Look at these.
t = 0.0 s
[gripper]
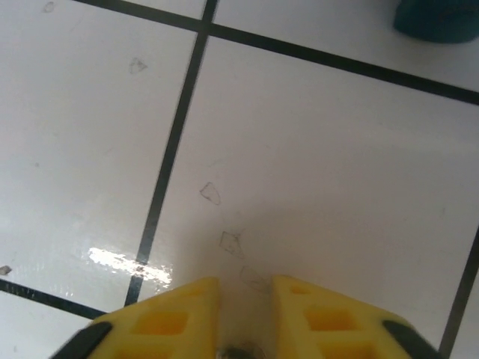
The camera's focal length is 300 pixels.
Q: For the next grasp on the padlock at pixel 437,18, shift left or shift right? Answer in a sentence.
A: Aligning the TCP with the padlock at pixel 437,18 requires a shift to the right.
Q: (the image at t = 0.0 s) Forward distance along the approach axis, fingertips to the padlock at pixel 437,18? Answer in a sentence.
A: Looking down the gripper's axis, the fingertips are behind the padlock at pixel 437,18 by 2.3 centimetres.
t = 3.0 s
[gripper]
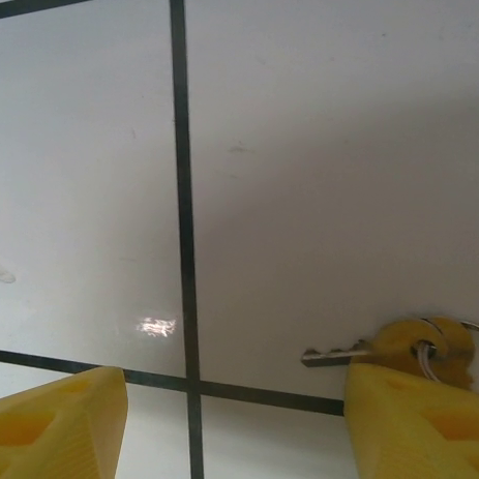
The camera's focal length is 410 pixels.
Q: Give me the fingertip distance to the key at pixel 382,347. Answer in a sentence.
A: The straight-line distance between the gripper tips and the key at pixel 382,347 is 3.4 centimetres.
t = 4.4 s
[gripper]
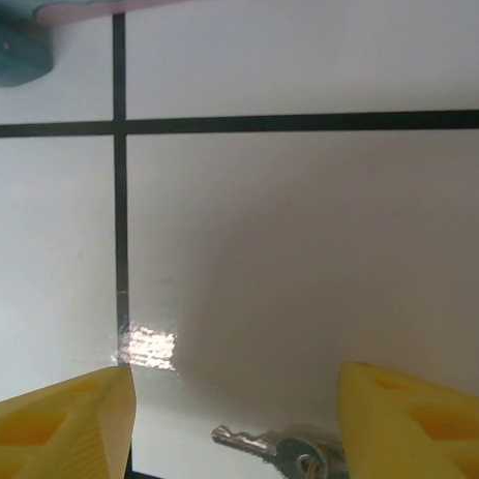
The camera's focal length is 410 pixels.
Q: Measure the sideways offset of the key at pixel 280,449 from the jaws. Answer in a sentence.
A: Laterally, the key at pixel 280,449 lies away from the gripper tips by 1.2 centimetres right.
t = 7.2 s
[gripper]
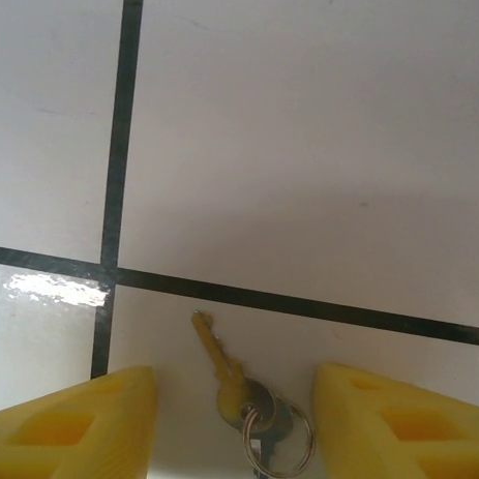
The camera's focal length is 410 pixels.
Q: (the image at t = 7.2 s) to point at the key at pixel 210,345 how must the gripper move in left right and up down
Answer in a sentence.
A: Aligning the claw with the key at pixel 210,345 in the end effector's frame takes 0.6 centimetres left and 1.0 centimetres up.
